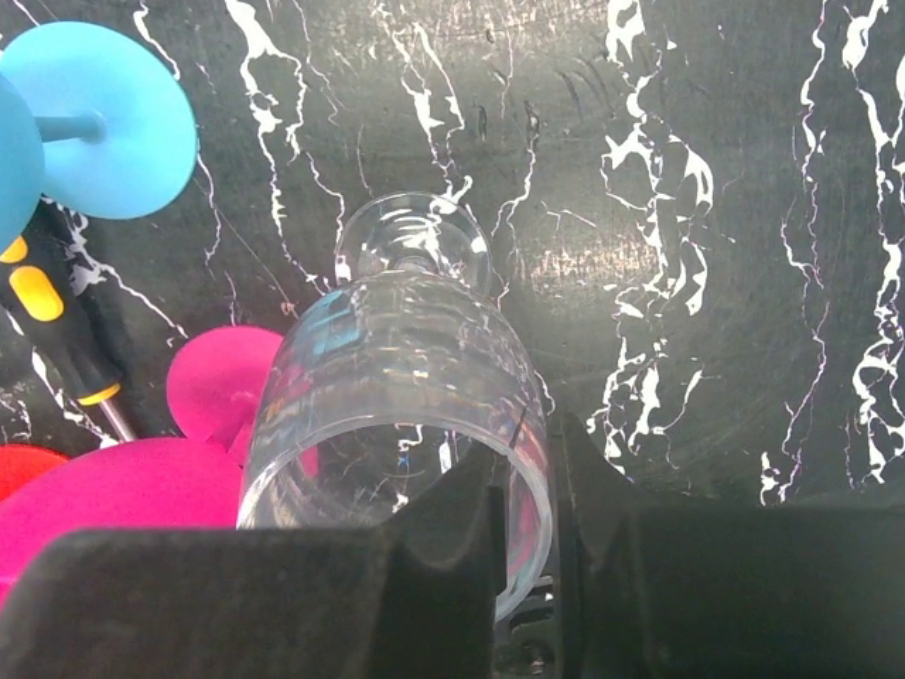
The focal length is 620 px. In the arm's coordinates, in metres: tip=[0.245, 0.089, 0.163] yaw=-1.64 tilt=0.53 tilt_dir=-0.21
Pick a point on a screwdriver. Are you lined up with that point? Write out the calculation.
Screwdriver: at (27, 283)
Where the gripper would land: (510, 418)
Error right in the picture ≈ -0.185 m
Error up in the picture ≈ 0.008 m
Picture right, in the arm's axes = (cos(yaw), sin(yaw)) = (cos(-1.64), sin(-1.64)) = (-0.069, -0.998)
Picture up, in the arm's axes = (-sin(yaw), cos(yaw)) = (0.998, -0.069)
Move = error right * picture right + error up * picture up = -0.185 * (-0.069, -0.998) + 0.008 * (0.998, -0.069) = (0.021, 0.184) m
Target = tip + move = (0.245, 0.089) + (0.021, 0.184) = (0.266, 0.273) m
Length of the move = sqrt(0.021^2 + 0.184^2) = 0.185 m
Lined up (within 0.02 m)? 0.185 >= 0.02, so no
